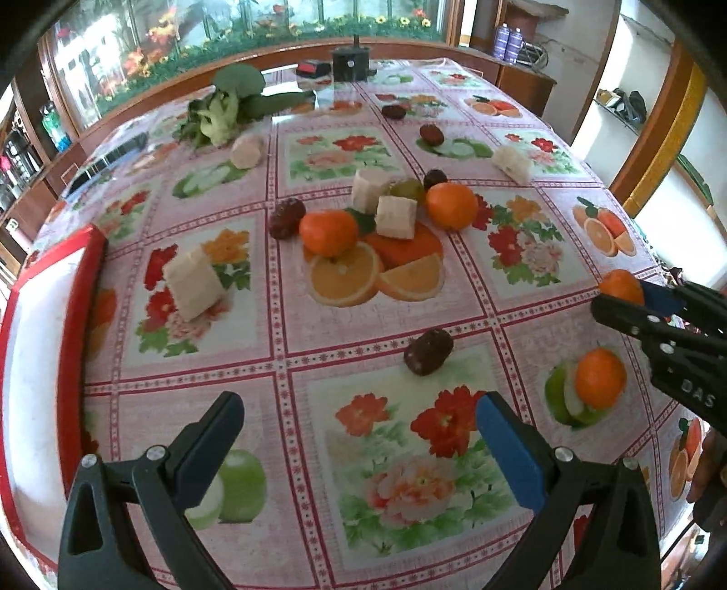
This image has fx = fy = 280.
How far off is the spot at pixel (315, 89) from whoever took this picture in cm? 32.2 cm, roughly.
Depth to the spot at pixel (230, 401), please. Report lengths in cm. 9.5 cm or so.
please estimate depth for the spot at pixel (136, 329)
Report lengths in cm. I'd say 14.5 cm.
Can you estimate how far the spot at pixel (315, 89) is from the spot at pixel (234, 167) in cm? 23.6 cm or so.
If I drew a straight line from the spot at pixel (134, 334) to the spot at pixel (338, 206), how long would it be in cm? Just about 17.1 cm.
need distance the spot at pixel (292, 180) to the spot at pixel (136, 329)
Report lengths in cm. I get 16.4 cm.
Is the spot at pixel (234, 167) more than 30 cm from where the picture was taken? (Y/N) N
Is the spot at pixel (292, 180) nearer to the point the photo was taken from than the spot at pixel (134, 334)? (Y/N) N
